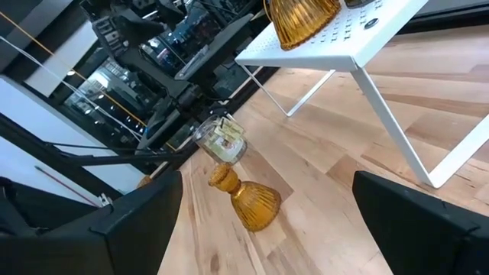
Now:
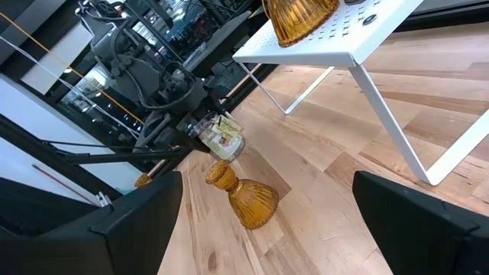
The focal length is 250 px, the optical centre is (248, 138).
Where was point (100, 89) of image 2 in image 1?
[103, 91]
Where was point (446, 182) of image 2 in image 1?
[449, 185]
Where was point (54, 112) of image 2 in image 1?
[57, 114]
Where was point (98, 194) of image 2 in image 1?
[101, 196]
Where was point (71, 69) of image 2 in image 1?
[74, 72]
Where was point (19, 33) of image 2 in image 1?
[23, 37]
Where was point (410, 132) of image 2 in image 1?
[413, 134]
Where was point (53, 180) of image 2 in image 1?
[56, 182]
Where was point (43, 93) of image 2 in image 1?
[47, 95]
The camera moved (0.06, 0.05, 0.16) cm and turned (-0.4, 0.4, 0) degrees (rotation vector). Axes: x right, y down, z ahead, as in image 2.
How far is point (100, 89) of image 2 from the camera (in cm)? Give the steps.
Match in image 1: (103, 91)
Lens distortion: small
Corrected for the turn = (103, 91) rotated by (0.4, -0.4, 0) degrees = (100, 89)
Shift in x = 100 − 100 = 0 px, too small to triangulate
Depth by eye ≈ 322.2 cm
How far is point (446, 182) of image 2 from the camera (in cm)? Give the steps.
Match in image 1: (449, 185)
Lens distortion: small
Corrected for the turn = (449, 185) rotated by (0.4, -0.4, 0) degrees = (446, 183)
Shift in y = 183 − 182 = 1 px, too small to triangulate
Depth by eye ≈ 21.2 cm
